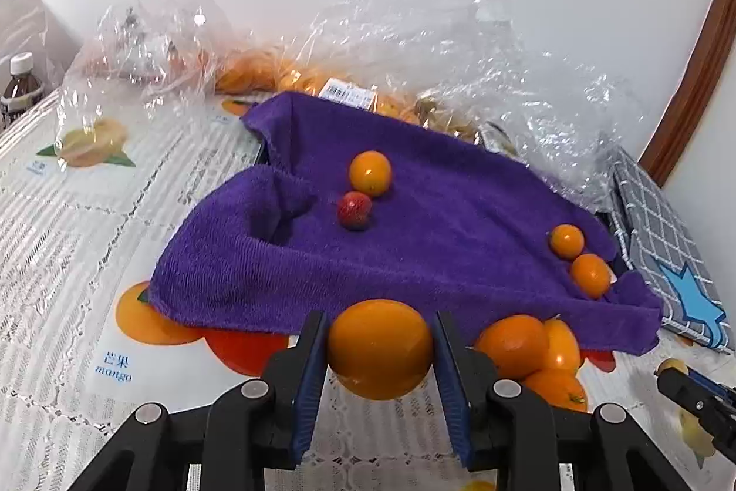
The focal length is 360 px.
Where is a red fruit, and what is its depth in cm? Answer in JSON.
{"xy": [354, 209], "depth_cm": 22.4}
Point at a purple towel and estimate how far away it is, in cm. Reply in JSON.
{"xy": [465, 219], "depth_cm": 29.7}
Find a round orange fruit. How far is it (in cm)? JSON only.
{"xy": [380, 347], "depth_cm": 10.0}
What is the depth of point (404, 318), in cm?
10.6
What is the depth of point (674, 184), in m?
0.57
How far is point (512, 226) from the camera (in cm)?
30.7
